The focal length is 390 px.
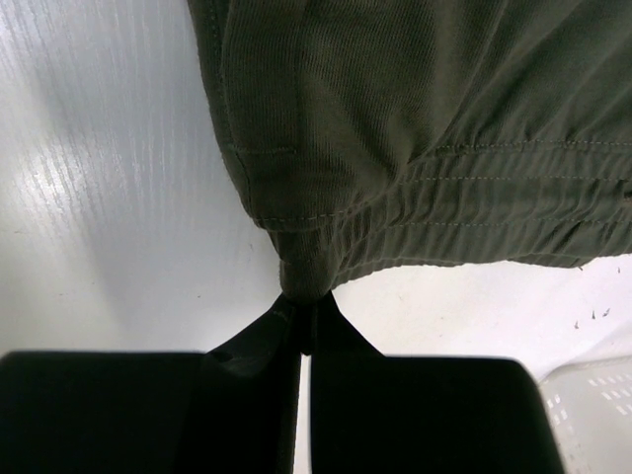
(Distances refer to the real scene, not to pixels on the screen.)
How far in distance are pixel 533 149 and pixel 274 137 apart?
104 mm

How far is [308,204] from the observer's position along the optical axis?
123 mm

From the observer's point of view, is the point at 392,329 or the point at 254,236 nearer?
the point at 254,236

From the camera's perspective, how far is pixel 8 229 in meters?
0.133

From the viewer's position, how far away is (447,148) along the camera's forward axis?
14.1 cm

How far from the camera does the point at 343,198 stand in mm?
125

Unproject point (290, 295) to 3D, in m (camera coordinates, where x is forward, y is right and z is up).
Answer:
(0.118, -0.010, -0.018)

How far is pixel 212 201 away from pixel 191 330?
88 millimetres

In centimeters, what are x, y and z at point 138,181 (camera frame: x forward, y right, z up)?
(13.0, -6.3, 1.9)

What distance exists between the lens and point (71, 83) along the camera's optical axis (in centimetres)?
10.3

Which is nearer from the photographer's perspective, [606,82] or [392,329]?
[606,82]

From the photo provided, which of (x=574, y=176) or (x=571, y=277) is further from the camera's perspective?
(x=571, y=277)

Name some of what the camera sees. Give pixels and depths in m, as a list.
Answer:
- shorts (474,188): 0.153 m
- basket (592,400): 0.311 m

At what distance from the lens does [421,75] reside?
111mm

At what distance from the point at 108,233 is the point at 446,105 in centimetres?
13.0

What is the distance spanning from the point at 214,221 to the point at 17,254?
0.074 metres

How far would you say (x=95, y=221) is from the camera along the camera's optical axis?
0.138 meters

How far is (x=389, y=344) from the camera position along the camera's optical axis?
0.251 m
